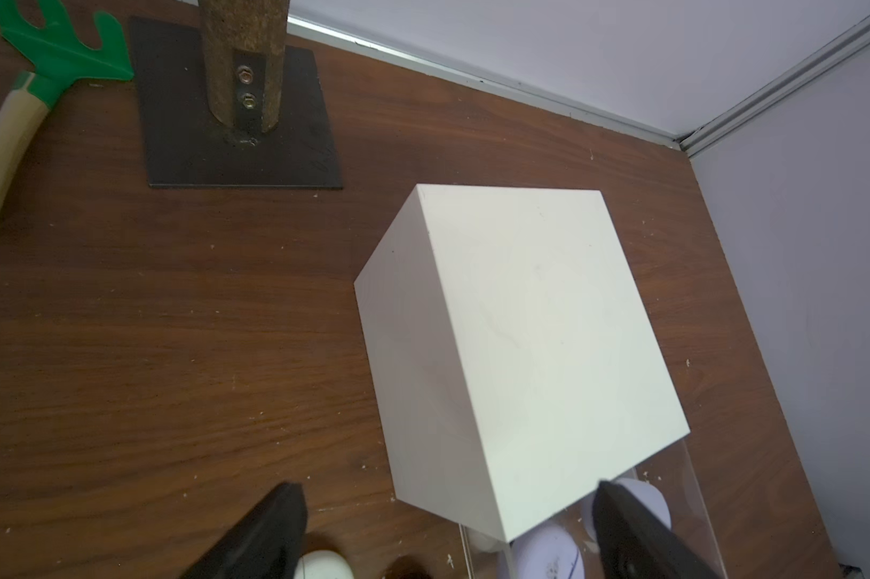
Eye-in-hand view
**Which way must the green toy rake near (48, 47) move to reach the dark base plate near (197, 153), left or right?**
right

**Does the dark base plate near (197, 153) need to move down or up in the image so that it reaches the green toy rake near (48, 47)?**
up

